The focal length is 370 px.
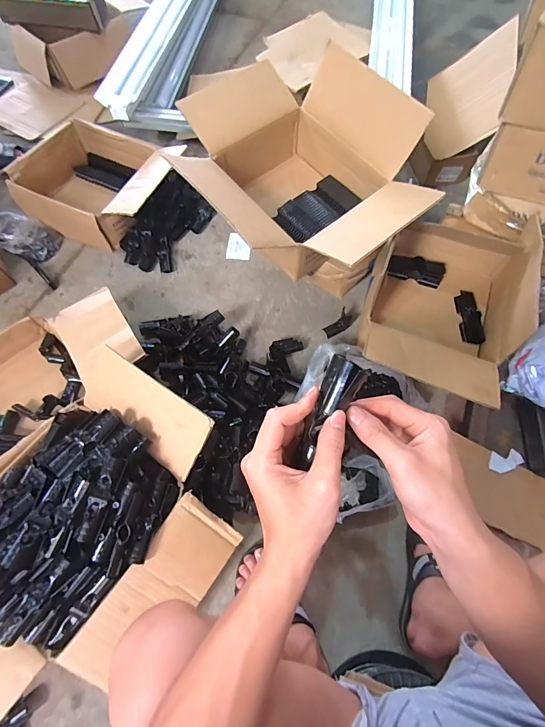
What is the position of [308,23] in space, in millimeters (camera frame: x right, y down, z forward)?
(120, -1130, 1215)

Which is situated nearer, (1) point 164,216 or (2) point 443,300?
(2) point 443,300

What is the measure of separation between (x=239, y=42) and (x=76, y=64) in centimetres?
62.3

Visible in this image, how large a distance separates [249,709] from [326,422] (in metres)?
0.217

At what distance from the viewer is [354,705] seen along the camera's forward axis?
441 millimetres

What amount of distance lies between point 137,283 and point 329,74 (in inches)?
26.50

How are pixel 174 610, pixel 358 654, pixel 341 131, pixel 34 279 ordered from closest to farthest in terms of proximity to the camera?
pixel 174 610, pixel 358 654, pixel 341 131, pixel 34 279

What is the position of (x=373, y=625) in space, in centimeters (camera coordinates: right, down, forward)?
(19.0, 49.3, 68.9)

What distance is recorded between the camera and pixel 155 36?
1.135m

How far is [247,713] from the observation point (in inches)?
10.54

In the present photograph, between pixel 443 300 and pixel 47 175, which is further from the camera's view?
pixel 47 175

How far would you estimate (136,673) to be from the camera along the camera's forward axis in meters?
0.322

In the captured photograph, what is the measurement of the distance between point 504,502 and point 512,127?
71.1cm

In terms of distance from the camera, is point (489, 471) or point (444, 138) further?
point (444, 138)

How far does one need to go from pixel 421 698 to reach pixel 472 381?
49.0 cm

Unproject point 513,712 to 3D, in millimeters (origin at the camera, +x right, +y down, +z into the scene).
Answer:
(274, 396, 415)

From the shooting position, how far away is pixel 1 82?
1.361 m

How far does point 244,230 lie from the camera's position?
0.652 metres

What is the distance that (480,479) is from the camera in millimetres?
759

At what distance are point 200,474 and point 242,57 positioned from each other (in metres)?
1.591

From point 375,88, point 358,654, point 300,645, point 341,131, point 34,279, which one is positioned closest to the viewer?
point 300,645

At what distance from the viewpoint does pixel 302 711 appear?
15.13 inches

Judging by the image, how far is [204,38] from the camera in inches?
56.35
